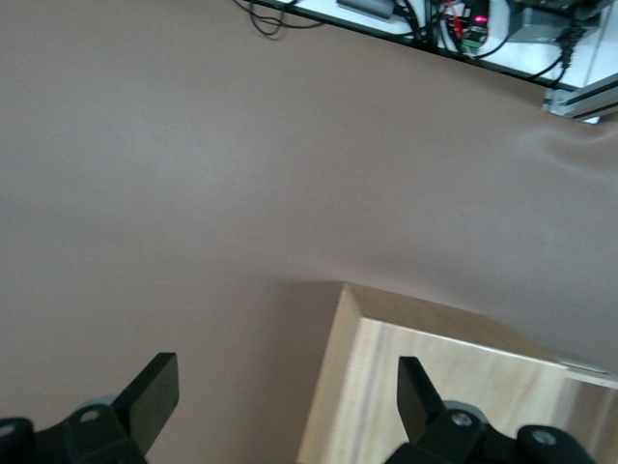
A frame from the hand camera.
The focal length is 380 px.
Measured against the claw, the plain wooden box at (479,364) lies right.
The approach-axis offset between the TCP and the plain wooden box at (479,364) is 27 centimeters.
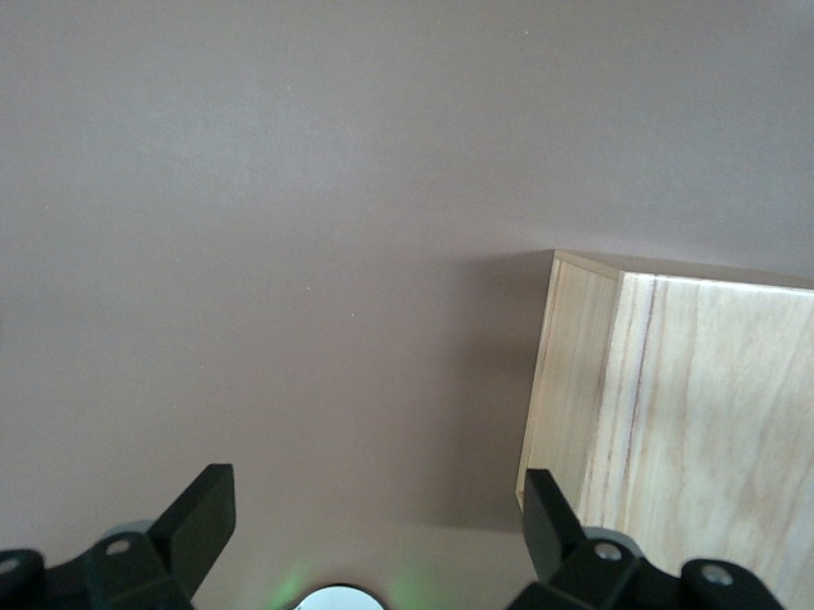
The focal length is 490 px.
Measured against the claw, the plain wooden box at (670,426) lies right.
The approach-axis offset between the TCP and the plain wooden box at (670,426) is 28 centimeters.
